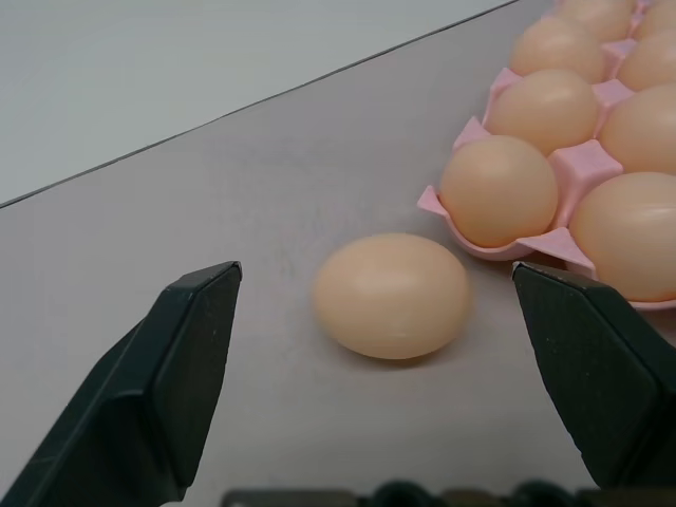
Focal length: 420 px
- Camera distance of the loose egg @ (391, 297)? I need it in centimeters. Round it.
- The loose egg @ (391, 297) sits about 11 centimeters away.
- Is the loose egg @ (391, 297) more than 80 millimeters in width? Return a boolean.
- false
